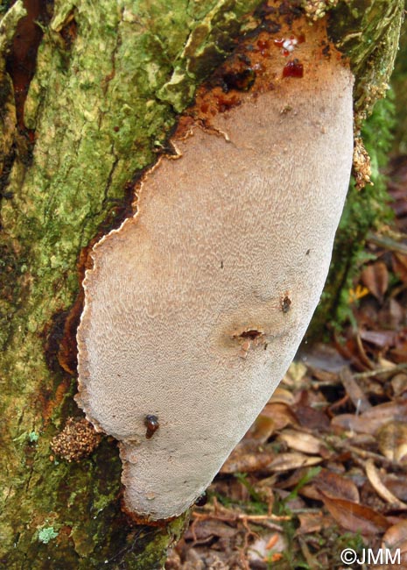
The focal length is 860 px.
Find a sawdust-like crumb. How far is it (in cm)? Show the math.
Location: (75, 440)
Opposite edges: (55, 452), (94, 429)
Apparent size = sqrt((94 - 55)**2 + (452 - 429)**2) = 45 px
Actual size ~ 1.7 cm
Distance = focal length * actual size / apparent size = 860 * 1.7 / 45 = 32.5 cm
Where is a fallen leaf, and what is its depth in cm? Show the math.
Location: (355, 516)
Opposite edges: (322, 499), (386, 530)
Apparent size = sqrt((386 - 322)**2 + (530 - 499)**2) = 71 px
Actual size ~ 4.0 cm
Distance = focal length * actual size / apparent size = 860 * 4.0 / 71 = 48.5 cm
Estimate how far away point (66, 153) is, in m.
0.294
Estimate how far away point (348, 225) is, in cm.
62.3
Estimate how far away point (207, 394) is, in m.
0.307
